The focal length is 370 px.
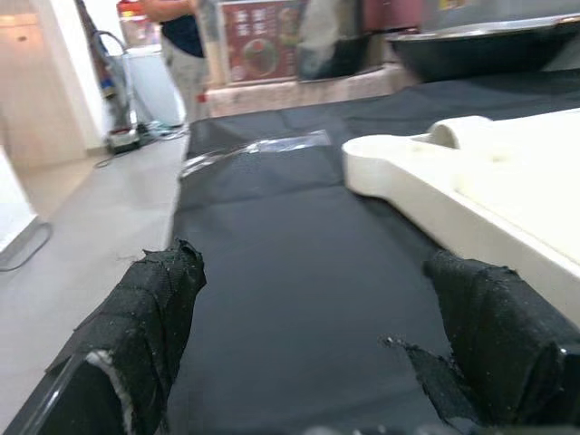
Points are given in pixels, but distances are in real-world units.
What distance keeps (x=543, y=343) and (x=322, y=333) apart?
0.387ft

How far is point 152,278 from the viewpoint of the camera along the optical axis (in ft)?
0.255

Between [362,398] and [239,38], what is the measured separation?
91.9 centimetres

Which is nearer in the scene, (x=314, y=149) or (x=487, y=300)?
(x=487, y=300)

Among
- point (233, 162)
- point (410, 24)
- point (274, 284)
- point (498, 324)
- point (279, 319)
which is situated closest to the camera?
point (498, 324)

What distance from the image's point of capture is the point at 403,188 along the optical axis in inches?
10.34

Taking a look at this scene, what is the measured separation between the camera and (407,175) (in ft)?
0.840

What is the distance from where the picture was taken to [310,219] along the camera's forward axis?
269 mm

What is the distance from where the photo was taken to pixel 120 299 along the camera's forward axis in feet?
0.233

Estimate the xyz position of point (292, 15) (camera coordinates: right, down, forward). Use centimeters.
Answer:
(-0.6, -48.2, 88.3)

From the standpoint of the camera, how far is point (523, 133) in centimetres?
28.3

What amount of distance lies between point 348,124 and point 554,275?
36.7cm

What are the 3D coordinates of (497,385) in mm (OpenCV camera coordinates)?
(40, 34, 74)

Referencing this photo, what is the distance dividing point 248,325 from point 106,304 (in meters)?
0.118

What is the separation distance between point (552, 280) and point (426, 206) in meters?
0.096

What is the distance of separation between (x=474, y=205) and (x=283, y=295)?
11.4cm

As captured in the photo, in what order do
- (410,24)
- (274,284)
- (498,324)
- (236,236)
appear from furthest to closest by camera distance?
(410,24) → (236,236) → (274,284) → (498,324)

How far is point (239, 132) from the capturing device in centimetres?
50.6

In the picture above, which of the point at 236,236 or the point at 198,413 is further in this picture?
the point at 236,236

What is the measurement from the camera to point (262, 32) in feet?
2.924

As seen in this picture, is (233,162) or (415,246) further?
(233,162)

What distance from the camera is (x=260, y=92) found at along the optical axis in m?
0.923

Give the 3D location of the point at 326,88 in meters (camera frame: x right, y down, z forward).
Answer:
(0.081, -0.326, 0.938)
